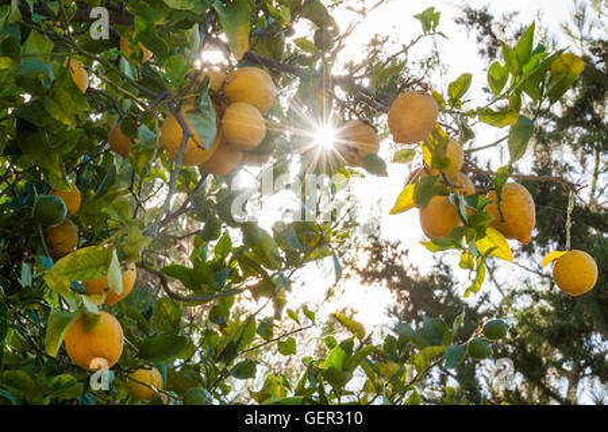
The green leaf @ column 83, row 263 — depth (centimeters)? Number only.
90.6

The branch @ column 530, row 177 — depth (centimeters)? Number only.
101.2

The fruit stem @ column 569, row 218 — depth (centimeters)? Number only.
115.6

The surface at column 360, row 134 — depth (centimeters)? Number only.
118.3

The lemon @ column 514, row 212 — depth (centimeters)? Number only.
106.9

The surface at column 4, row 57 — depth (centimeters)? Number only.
111.8

